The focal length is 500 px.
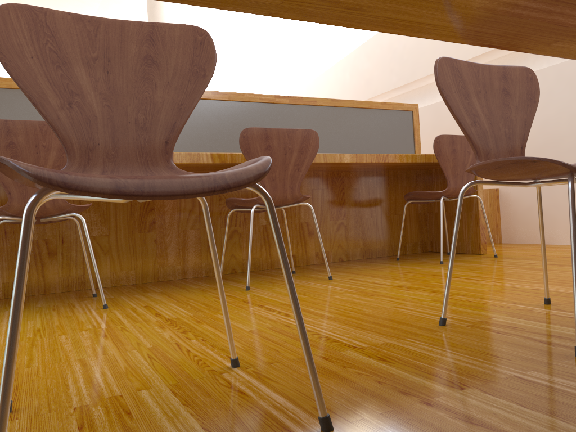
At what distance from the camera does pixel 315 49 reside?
20.7ft

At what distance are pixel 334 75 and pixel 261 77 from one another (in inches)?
91.8

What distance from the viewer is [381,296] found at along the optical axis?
174 centimetres

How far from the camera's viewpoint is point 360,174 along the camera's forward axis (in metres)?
3.17

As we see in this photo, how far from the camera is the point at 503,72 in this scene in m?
1.39

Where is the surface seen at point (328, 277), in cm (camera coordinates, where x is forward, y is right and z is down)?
(227, 19, 28)

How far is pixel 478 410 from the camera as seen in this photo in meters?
0.73

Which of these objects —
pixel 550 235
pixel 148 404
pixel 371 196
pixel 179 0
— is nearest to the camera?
pixel 179 0

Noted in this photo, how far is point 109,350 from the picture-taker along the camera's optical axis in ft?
3.96

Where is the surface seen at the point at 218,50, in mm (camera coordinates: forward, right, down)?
(8240, -1148, -2736)

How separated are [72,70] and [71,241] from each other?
1.70 m

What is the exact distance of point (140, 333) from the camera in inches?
54.1

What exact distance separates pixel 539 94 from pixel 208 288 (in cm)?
149

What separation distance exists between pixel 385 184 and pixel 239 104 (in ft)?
3.57

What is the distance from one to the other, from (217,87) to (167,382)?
30.2 ft

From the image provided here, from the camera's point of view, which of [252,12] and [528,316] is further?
[528,316]

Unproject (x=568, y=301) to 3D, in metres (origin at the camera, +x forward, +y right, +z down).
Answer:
(1.47, 0.83, 0.25)

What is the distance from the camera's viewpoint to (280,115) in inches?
117

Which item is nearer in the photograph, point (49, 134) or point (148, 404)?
point (148, 404)

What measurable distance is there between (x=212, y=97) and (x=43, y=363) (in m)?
1.93

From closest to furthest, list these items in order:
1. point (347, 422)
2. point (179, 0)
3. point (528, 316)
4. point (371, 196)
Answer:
1. point (179, 0)
2. point (347, 422)
3. point (528, 316)
4. point (371, 196)

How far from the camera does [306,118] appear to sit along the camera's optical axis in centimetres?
306

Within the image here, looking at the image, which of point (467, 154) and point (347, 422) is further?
point (467, 154)
